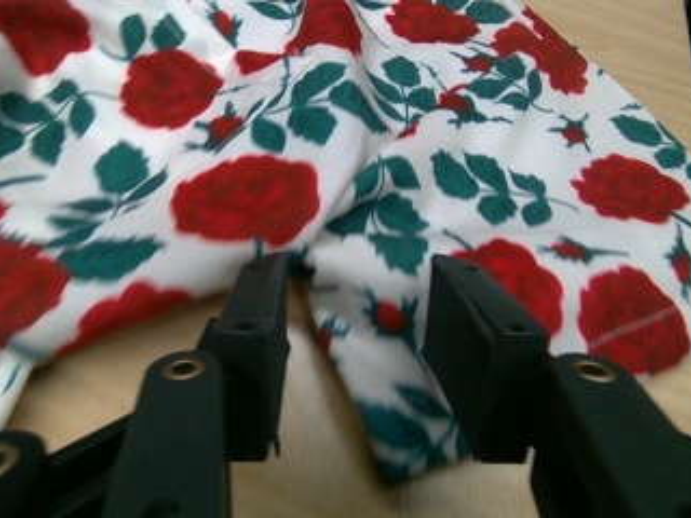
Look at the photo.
Distance of pixel 130,372 relative to the cloth @ 236,195? [inches] Return JSON.
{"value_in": 2.0}
Where along the depth axis is the cloth @ 236,195, counting from the camera? [inches] Return JSON.
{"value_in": 4.7}
Looking at this photo, what's the depth of pixel 353,415? [inches] Return JSON.
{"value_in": 4.4}
How much deeper does pixel 251,102 sit in the image than pixel 391,290? [inches] Return JSON.
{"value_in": 1.9}
how far away is pixel 130,372 from the camera in this shot
[inches] Return JSON.
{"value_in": 4.4}
How far into the scene is pixel 683,197, counting from the camera? [inches] Return JSON.
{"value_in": 6.5}
